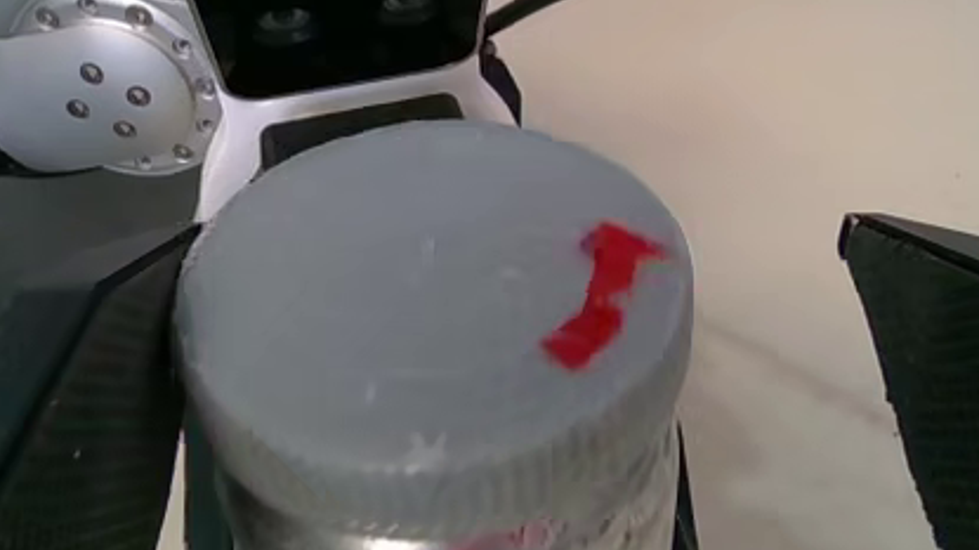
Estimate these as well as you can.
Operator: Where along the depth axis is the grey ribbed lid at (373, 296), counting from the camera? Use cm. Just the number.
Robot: 7.7
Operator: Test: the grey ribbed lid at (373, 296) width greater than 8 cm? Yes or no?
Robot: no
